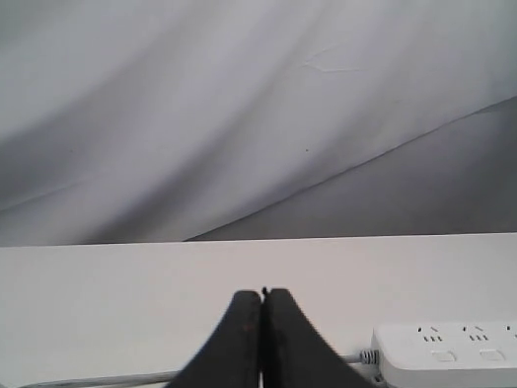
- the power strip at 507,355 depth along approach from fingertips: 9.7 in
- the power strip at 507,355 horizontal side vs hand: right
